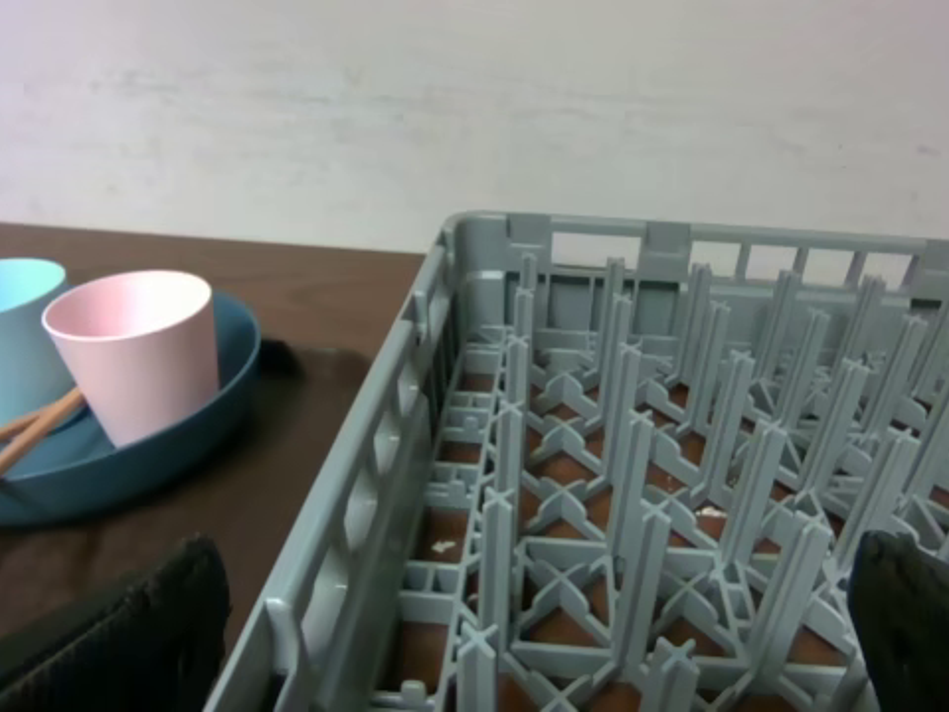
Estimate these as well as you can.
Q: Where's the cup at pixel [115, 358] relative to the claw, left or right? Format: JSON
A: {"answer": "left"}
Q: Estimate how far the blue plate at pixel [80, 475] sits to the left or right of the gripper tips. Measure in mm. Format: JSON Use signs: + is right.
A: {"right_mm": -199}
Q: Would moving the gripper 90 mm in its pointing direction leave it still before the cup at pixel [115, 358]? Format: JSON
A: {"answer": true}
